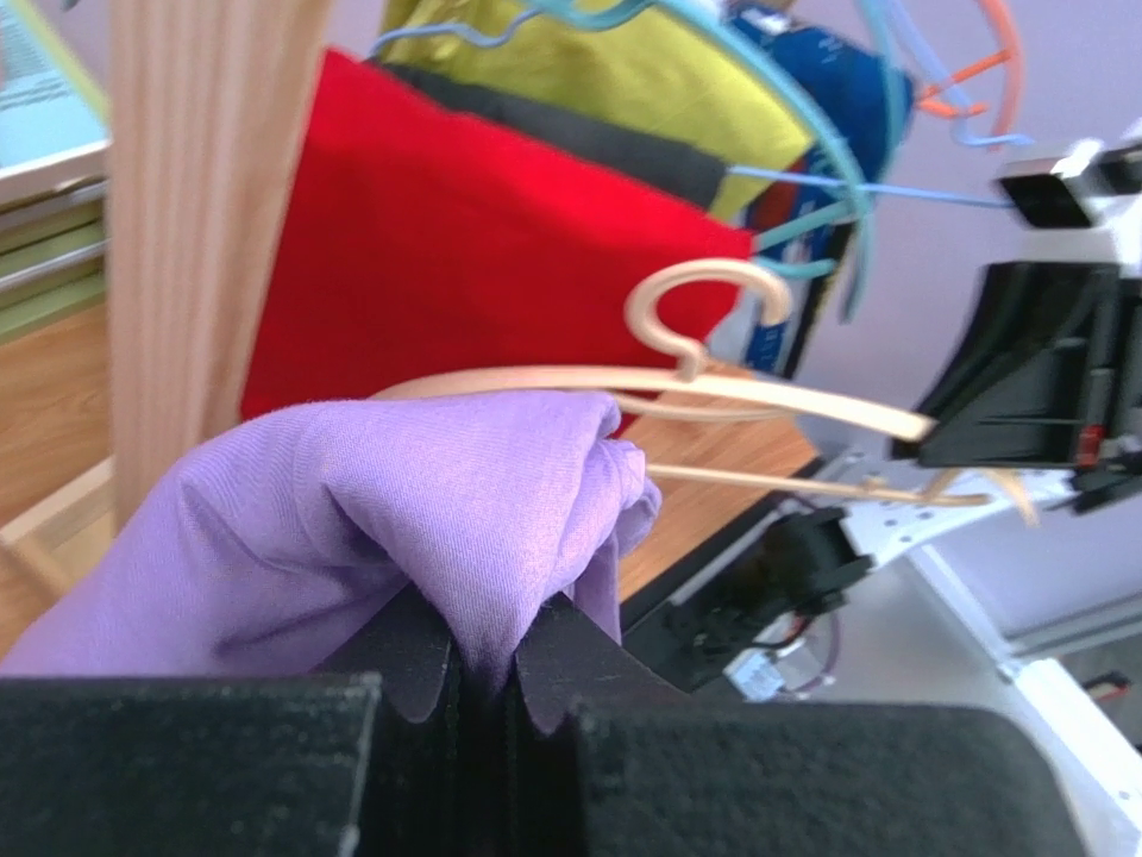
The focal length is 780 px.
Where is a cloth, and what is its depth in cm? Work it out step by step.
Location: (652, 158)
Edge pixels: (422, 69), (720, 186)
Size in the image = sqrt((720 - 422)^2 + (186 - 69)^2) = 320 px
Actual size ≈ 18.3 cm
Depth = focal length * actual size / size in the image = 780 * 18.3 / 320 = 44.6 cm
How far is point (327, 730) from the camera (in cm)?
3.4
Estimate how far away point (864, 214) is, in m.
0.558
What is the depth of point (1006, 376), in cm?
37.1
